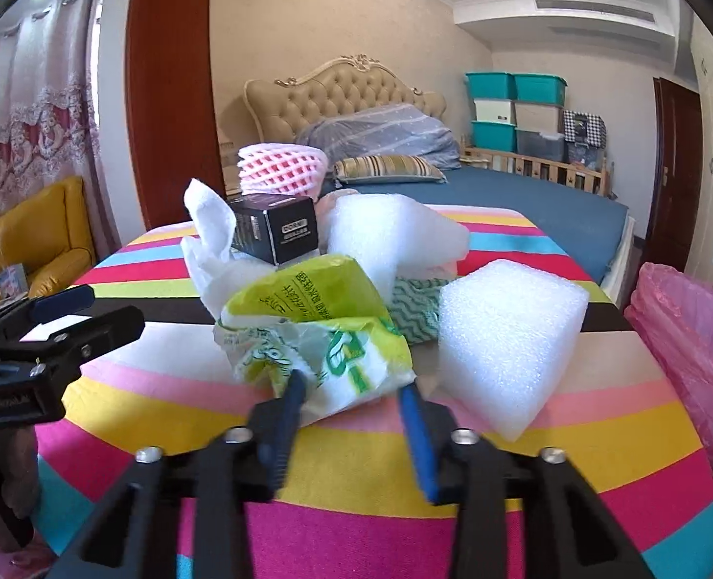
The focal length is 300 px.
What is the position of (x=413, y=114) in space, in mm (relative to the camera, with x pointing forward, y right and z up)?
(1953, 428, 1307)

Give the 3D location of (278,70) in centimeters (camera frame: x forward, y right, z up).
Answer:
(171.9, -55.3, 160.4)

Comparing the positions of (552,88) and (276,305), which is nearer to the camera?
(276,305)

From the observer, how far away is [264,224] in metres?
0.177

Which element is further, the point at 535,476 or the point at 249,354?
the point at 249,354

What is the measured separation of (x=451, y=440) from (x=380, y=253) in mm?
99

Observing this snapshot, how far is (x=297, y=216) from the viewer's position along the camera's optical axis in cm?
19.0

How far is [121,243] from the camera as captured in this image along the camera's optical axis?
1.289 meters

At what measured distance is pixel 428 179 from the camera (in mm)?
1406

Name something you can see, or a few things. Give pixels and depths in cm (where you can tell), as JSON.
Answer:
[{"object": "black box", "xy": [274, 229], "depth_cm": 18.0}, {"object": "white foam block", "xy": [509, 340], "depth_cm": 10.7}, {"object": "pink bin liner", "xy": [690, 345]}, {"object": "crumpled green-and-white plastic bag", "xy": [318, 335], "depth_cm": 11.7}, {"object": "pink foam net", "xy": [279, 171]}]

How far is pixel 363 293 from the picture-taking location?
0.419 feet

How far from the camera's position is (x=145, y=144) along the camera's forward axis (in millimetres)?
625

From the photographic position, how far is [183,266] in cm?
35.2

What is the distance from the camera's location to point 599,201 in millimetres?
1307

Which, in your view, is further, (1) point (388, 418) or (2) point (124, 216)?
(2) point (124, 216)

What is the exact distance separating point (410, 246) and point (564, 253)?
0.283 meters

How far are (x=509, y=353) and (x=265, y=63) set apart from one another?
236.4cm

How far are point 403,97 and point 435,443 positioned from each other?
9.633ft
